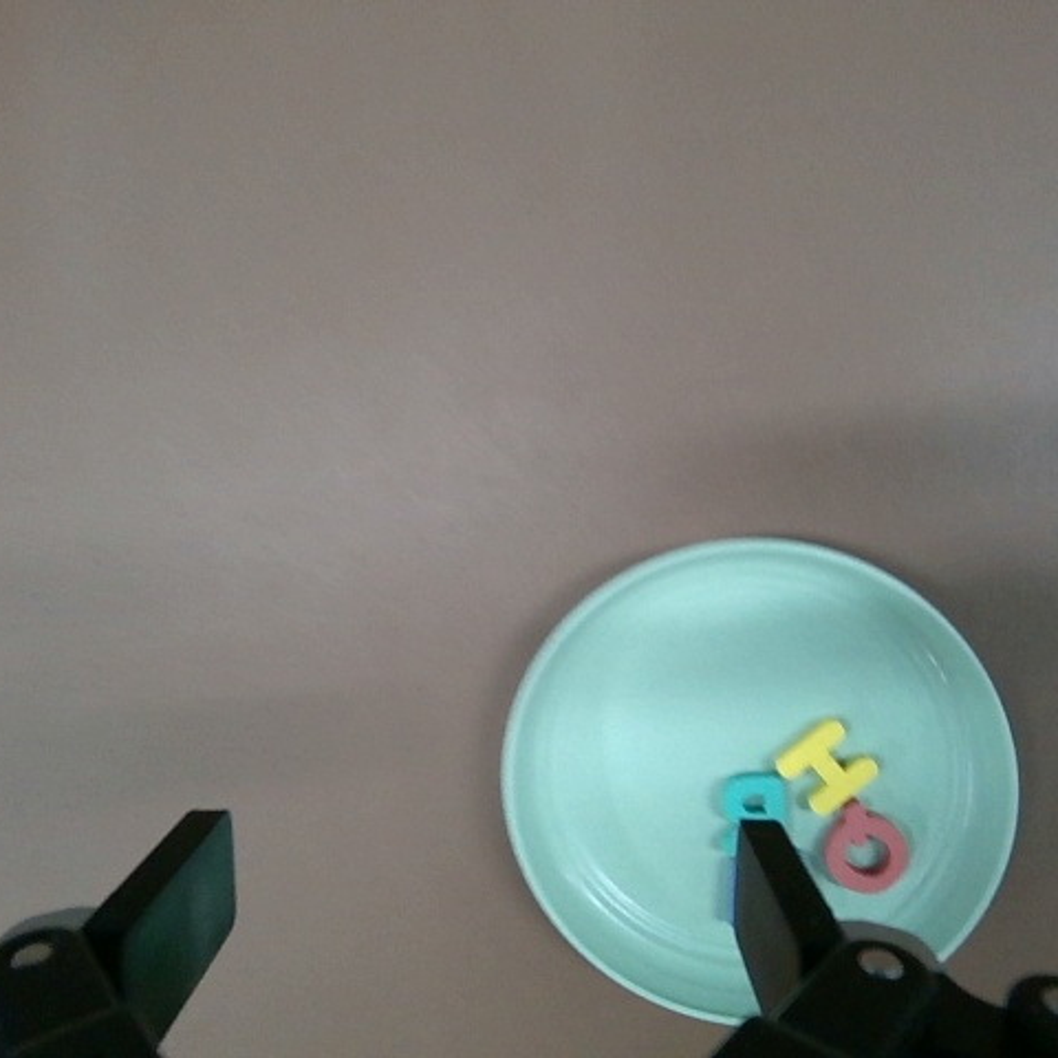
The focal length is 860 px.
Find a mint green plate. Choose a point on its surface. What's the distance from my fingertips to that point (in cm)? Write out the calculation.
Where the fingertips would meet: pixel (486, 861), depth ~ 16.4 cm
Mint green plate: pixel (706, 655), depth ~ 35.7 cm
Forward = object depth - fingertip depth = 35.7 - 16.4 = 19.3 cm
Right of the fingertips ~ 8.0 cm
Down from the fingertips ~ -1.3 cm
Total distance = sqrt(forward**2 + right**2 + down**2) = sqrt(19.3**2 + 8.0**2 + (-1.3)**2) = 20.9 cm
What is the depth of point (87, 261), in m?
0.38
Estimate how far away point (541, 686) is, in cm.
35.9
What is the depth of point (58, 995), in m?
0.10
